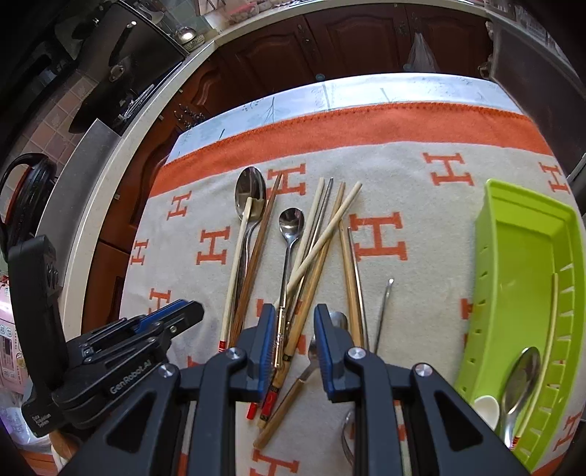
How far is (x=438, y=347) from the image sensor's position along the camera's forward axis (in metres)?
0.132

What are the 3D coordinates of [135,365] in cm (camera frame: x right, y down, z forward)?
(-8.5, 6.1, 8.7)

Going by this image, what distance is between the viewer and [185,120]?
0.490 meters

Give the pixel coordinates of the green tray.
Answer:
(487, 293)

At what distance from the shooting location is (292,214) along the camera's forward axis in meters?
0.208

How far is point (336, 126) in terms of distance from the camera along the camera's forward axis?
0.240 metres

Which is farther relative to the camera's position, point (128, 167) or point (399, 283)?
point (128, 167)

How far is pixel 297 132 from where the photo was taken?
10.18 inches

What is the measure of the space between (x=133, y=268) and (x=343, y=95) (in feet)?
1.394

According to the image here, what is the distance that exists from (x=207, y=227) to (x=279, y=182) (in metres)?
0.102

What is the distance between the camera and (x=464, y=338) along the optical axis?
0.126m

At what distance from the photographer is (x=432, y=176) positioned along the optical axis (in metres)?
0.176

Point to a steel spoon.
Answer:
(519, 377)

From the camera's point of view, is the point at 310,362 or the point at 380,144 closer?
the point at 310,362

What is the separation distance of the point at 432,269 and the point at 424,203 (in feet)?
0.200

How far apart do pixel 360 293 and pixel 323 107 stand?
0.258 metres

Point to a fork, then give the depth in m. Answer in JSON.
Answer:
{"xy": [381, 318], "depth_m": 0.157}

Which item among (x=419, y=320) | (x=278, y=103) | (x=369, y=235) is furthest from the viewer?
(x=278, y=103)

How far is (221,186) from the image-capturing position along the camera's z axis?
273mm

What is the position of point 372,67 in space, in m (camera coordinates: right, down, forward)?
(0.306, -0.722, 0.609)

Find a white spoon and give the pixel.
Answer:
[487, 406]
